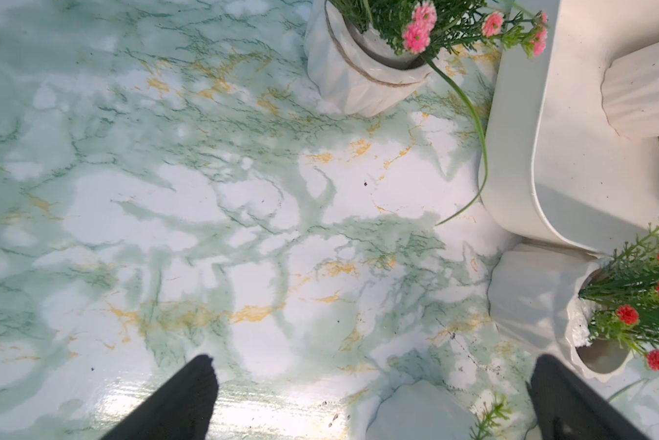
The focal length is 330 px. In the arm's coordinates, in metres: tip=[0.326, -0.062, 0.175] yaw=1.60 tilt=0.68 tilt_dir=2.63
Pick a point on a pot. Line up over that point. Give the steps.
Pot: at (418, 431)
Going straight down, the gripper lands at: (283, 281)
Offset right in the image ≈ 0.082 m
Offset up in the image ≈ -0.090 m
Image right, in the arm's axes = (cos(yaw), sin(yaw)) = (cos(1.60), sin(1.60)) = (-0.029, 1.000)
Image up, in the arm's axes = (-sin(yaw), cos(yaw)) = (-1.000, -0.029)
Move = offset right × image right + offset up × image up = 0.082 × (-0.029, 1.000) + (-0.090) × (-1.000, -0.029) = (0.088, 0.085) m
Goal = tip + move = (0.326, -0.062) + (0.088, 0.085) = (0.414, 0.023) m
Length of the move = √(0.088² + 0.085²) = 0.122 m
Lined up to begin with (within 0.02 m)? 0.122 ≥ 0.02, so no
